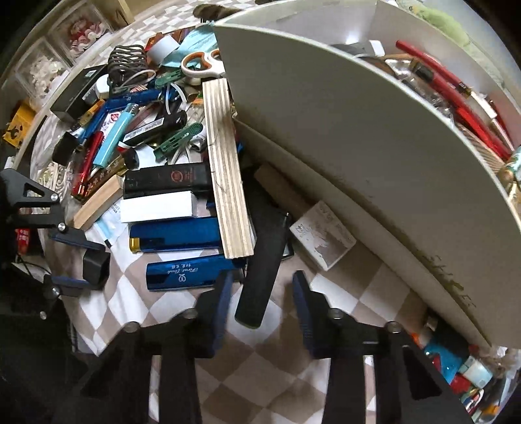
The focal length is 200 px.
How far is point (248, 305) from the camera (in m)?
0.125
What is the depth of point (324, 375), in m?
0.116
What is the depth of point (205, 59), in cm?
15.8
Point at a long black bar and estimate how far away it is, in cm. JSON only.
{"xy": [264, 261], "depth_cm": 12.8}
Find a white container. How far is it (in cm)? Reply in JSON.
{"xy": [358, 130], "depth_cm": 6.5}
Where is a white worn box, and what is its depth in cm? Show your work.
Pixel: (322, 235)
Edge pixels: (303, 214), (342, 257)
Span in the image = sqrt((342 - 303)^2 + (257 - 214)^2) = 58 px
Actual span ≈ 3.9 cm
Distance = focal length * actual span / span in the image = 200 * 3.9 / 58 = 13.4 cm
